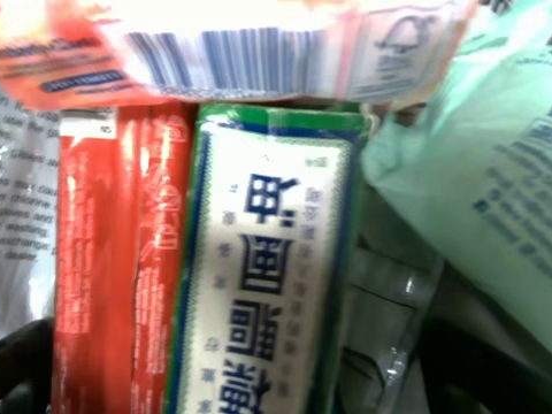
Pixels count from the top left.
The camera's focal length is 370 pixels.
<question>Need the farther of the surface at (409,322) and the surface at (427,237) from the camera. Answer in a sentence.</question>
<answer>Of the surface at (409,322) and the surface at (427,237), the more distant from the viewpoint is the surface at (409,322).</answer>
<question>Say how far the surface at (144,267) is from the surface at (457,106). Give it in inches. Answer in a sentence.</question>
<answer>The surface at (457,106) lies at a distance from the surface at (144,267) of about 2.4 inches.</answer>
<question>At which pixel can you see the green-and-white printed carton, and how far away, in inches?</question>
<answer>(263,265), 2.4 inches</answer>
